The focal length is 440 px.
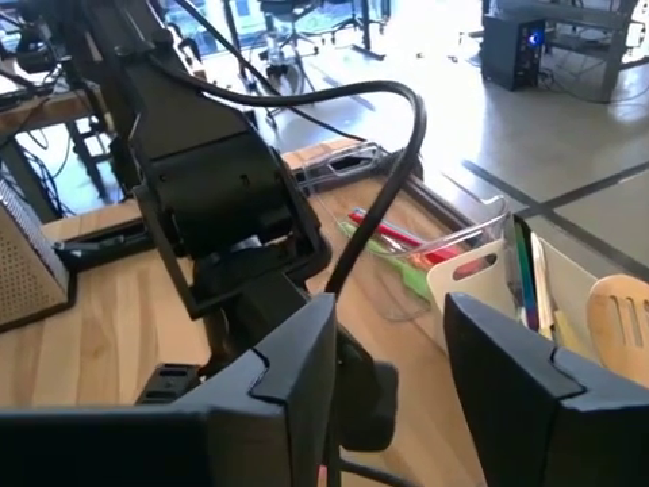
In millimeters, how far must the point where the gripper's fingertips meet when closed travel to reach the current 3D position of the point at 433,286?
336

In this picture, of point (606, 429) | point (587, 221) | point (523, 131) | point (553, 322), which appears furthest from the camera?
point (523, 131)

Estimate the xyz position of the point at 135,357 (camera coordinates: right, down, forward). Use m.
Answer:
(-0.211, 0.128, 0.511)

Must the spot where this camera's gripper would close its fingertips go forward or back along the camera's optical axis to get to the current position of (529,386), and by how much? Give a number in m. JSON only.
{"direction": "back", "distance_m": 0.043}

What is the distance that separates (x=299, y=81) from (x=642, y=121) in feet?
7.97

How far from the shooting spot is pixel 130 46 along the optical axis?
0.28 m

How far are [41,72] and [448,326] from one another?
1.78 metres

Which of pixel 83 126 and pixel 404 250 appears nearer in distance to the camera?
pixel 404 250

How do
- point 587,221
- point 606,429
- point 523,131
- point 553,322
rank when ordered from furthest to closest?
point 523,131 → point 587,221 → point 553,322 → point 606,429

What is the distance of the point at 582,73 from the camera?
3.06 metres

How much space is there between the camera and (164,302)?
0.58 m

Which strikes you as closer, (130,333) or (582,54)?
(130,333)

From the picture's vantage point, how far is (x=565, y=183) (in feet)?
7.22

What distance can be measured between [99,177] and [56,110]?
4.414 ft

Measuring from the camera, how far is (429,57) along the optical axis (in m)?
4.22

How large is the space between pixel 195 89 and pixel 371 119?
3003 mm

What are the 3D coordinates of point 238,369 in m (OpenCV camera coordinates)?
(-0.013, 0.019, 0.069)

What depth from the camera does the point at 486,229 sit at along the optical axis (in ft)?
1.50

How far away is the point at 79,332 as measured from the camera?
55.8 centimetres

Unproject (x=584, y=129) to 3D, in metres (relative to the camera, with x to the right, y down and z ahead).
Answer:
(1.640, -0.720, 2.635)

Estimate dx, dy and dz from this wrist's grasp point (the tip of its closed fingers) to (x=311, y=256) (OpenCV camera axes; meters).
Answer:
(-0.025, -0.011, 0.137)

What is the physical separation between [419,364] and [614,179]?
225.9 centimetres

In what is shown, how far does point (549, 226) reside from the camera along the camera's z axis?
6.384 ft

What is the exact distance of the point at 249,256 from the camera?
24.2 cm

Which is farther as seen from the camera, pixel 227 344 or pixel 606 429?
pixel 227 344

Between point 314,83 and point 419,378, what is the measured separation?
3.89 metres

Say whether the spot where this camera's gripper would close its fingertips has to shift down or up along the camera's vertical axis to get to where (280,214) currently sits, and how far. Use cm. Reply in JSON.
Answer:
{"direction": "up", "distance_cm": 3.4}
